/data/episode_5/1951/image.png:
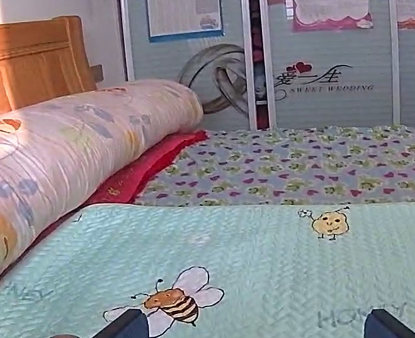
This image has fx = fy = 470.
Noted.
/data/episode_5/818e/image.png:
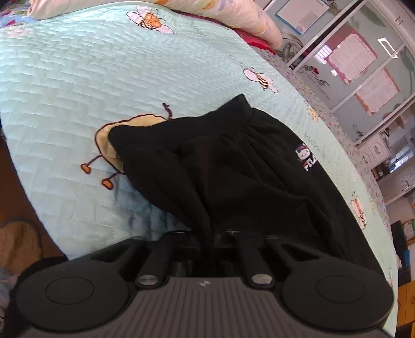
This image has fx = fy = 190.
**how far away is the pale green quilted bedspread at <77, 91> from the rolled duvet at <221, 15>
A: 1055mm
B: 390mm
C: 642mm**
C

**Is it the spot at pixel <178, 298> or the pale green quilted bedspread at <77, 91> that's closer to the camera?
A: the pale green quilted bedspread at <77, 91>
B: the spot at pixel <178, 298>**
B

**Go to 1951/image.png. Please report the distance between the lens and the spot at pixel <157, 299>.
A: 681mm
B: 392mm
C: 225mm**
A

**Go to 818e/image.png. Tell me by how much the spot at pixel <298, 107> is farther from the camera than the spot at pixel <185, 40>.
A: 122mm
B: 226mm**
B

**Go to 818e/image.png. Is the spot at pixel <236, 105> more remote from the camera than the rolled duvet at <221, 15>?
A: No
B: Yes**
A

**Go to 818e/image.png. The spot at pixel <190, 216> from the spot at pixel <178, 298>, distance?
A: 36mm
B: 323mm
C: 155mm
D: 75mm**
D

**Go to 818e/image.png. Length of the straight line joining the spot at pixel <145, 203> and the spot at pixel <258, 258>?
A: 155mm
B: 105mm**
B

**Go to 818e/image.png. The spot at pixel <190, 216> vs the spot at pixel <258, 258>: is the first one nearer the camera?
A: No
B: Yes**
A

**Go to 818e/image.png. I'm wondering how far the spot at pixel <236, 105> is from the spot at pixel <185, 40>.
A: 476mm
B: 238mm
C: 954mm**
B

